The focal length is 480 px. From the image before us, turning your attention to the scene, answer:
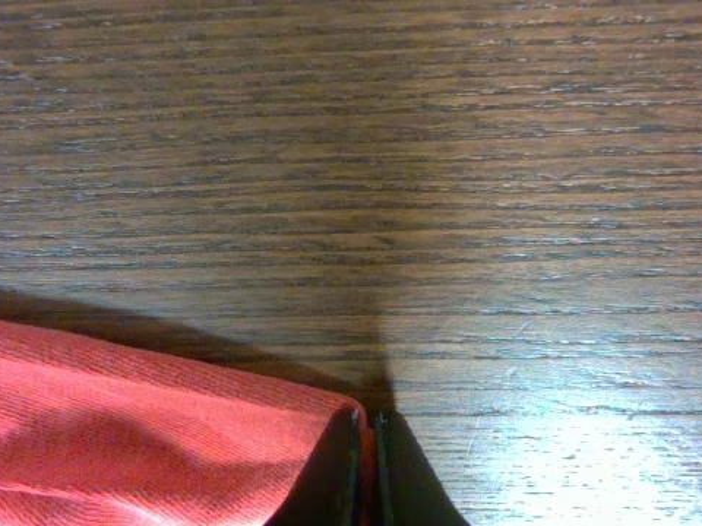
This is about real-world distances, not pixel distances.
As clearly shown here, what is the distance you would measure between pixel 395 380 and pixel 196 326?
42 millimetres

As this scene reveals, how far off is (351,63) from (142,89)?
3.8cm

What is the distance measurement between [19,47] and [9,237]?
0.120 ft

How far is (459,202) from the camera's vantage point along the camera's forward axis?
0.283 feet

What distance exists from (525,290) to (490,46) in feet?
0.14

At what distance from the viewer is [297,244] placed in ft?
0.30

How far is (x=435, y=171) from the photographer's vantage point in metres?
0.09

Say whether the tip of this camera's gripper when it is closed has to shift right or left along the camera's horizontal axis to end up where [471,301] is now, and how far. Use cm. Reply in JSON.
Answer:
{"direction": "right", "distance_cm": 2.0}

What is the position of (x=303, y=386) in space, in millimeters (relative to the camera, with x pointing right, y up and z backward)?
(-10, -25, -97)

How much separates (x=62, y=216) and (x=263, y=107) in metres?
0.05

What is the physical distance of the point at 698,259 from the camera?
0.278ft

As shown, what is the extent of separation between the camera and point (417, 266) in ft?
0.29

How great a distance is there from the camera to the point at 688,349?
8.9 centimetres

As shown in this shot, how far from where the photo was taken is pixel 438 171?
0.09 m

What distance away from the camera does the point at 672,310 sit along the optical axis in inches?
3.43

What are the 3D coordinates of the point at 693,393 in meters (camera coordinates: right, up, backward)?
(0.068, -0.026, -0.091)

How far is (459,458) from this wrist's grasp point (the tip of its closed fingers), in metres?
0.02

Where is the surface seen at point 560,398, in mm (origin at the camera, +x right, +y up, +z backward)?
(42, -27, -93)

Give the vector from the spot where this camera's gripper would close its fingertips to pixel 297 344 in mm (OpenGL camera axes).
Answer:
(-13, 18, -1)

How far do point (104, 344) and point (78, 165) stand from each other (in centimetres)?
3.6

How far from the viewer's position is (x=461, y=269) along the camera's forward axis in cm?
8.9
